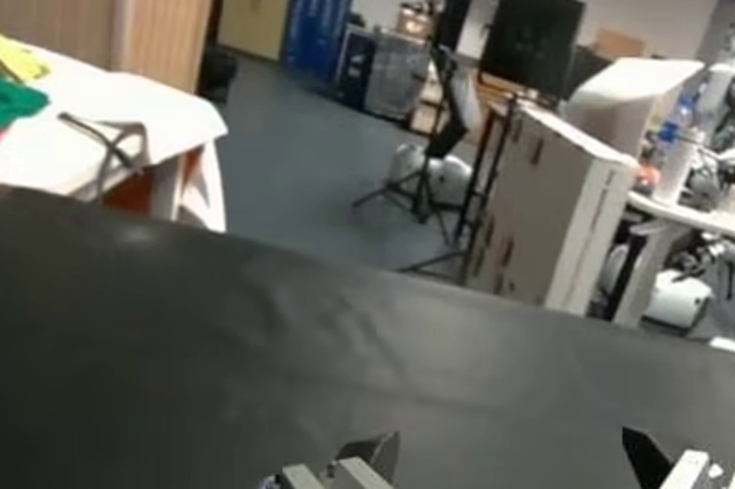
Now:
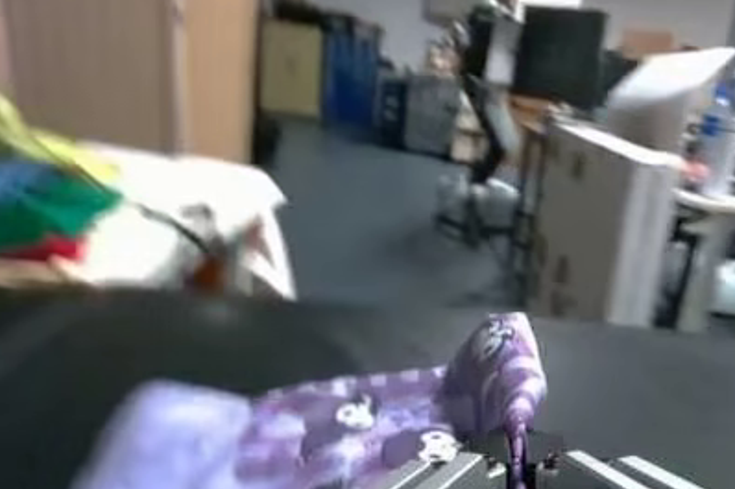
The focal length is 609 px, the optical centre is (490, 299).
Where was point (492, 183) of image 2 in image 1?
[448, 158]
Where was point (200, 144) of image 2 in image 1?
[143, 67]
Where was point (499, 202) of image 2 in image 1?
[453, 178]
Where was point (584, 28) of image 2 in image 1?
[561, 17]
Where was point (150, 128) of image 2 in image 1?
[91, 42]
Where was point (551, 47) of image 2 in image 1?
[526, 30]
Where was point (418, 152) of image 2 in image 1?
[377, 115]
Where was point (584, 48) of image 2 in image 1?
[558, 38]
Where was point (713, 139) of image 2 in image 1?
[671, 146]
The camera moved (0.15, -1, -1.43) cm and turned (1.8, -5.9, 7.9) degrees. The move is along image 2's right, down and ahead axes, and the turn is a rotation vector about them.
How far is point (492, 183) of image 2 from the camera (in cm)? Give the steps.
In image 1: (448, 158)
Lens distortion: small
Without the rotation = (448, 158) rotated by (-1.8, 5.9, -7.9) degrees = (493, 181)
Shift in y = 181 − 183 = -2 px, too small to triangulate
Estimated depth ≈ 389.1 cm
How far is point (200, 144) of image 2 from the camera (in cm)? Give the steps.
In image 1: (143, 67)
Lens distortion: small
Without the rotation = (143, 67) rotated by (-1.8, 5.9, -7.9) degrees = (200, 143)
Shift in y = 143 − 144 = -1 px, too small to triangulate
Estimated depth ≈ 211.3 cm
